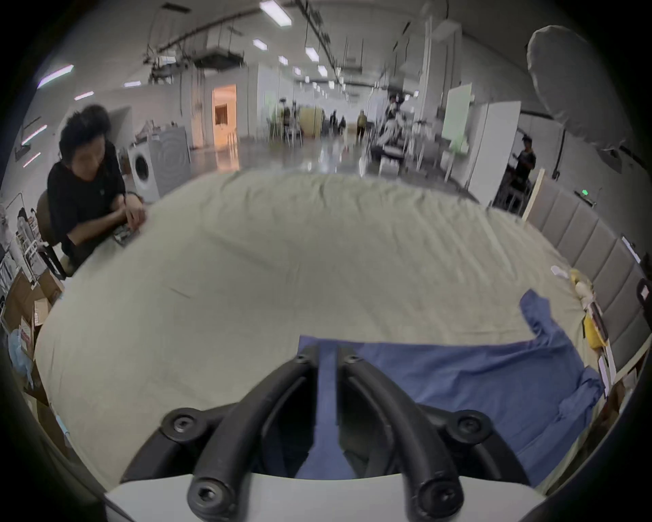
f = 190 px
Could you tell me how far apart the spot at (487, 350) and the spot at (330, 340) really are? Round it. 9 in
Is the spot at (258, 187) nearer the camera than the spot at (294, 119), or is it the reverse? the spot at (258, 187)
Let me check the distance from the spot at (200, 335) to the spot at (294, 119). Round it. 243 in
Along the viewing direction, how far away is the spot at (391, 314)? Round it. 10 in
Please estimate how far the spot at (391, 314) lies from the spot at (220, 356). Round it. 9 in
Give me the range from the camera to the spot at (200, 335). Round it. 8 in
